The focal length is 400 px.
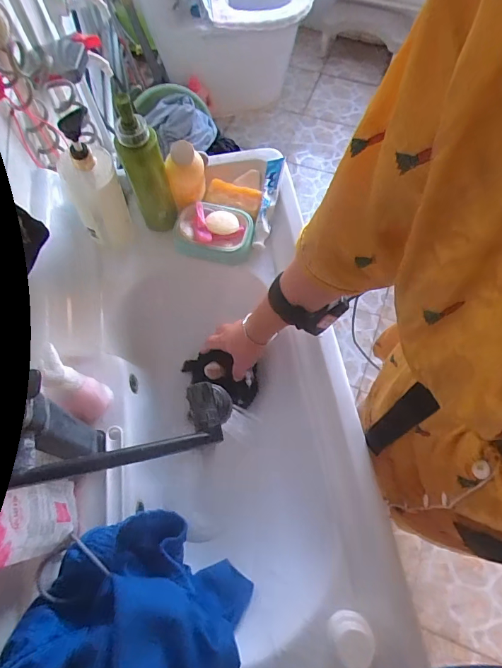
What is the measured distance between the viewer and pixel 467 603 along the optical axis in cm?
117.8

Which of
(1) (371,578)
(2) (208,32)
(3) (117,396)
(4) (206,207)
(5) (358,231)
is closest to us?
(5) (358,231)

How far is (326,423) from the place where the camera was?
2.297 ft

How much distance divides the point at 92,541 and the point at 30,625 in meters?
0.10

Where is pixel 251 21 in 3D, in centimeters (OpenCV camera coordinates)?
(0.1, -130.8, 166.7)

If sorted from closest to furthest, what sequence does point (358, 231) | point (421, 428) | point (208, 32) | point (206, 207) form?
point (358, 231) → point (421, 428) → point (206, 207) → point (208, 32)

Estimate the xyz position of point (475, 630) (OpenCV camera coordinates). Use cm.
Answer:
(65.0, 86.1, 115.4)

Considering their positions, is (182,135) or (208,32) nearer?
(182,135)

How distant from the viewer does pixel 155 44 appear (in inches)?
65.30

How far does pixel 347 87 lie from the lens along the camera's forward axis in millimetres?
2186

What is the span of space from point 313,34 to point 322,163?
38.28 inches

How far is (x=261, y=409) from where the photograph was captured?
2.347 ft

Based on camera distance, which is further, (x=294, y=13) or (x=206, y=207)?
(x=294, y=13)

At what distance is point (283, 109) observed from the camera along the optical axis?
6.740 ft

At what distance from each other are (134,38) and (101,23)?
1.576 feet

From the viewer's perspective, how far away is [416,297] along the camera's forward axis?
29.5 cm

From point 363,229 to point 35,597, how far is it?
1.796 feet

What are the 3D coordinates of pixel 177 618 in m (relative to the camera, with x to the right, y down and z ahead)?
(-0.078, 0.300, 0.421)

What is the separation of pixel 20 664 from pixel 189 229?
0.61 meters

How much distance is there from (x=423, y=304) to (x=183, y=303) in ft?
1.79

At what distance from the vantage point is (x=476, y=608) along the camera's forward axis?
46.22 inches

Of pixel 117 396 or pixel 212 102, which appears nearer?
pixel 117 396

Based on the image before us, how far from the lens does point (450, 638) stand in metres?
1.15
